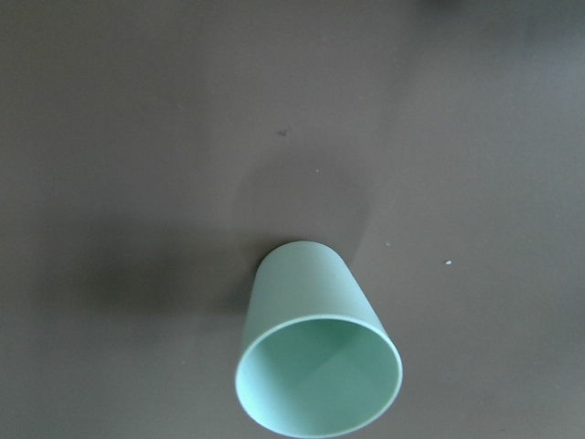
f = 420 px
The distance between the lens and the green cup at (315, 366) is 23.5 centimetres.
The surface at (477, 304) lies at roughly 28.6 centimetres from the camera.
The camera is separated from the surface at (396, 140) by 22.9 centimetres.
